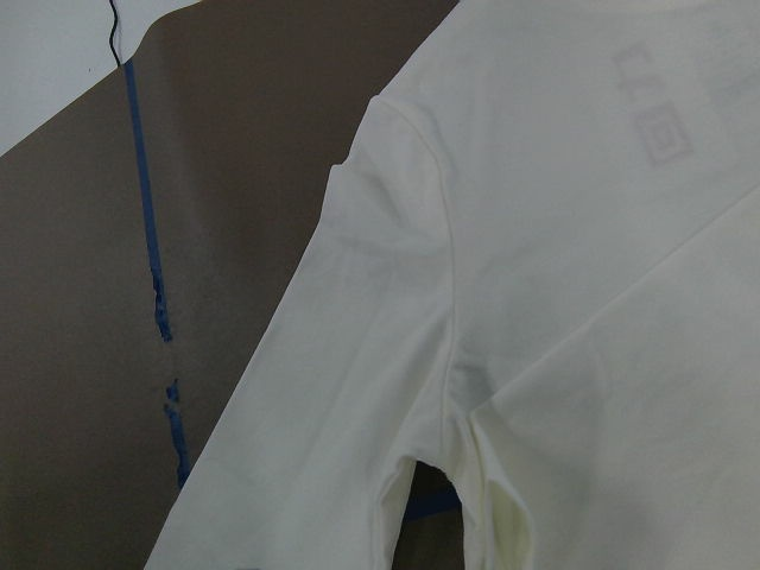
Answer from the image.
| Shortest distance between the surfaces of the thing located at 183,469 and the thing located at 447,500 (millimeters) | 149 mm |
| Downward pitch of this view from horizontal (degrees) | 61° |
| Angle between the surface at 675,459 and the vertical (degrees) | 85° |
